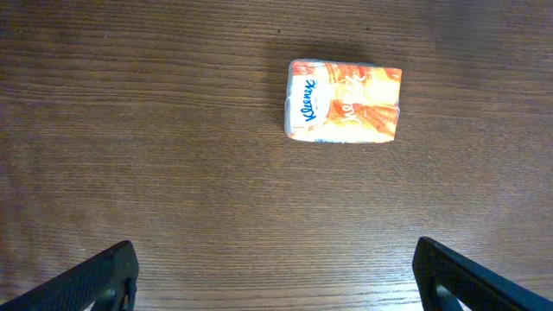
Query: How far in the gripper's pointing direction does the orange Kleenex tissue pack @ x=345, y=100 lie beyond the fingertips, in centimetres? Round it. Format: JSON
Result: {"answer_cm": 11}
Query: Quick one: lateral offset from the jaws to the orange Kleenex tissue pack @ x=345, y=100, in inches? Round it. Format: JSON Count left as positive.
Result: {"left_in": -2}
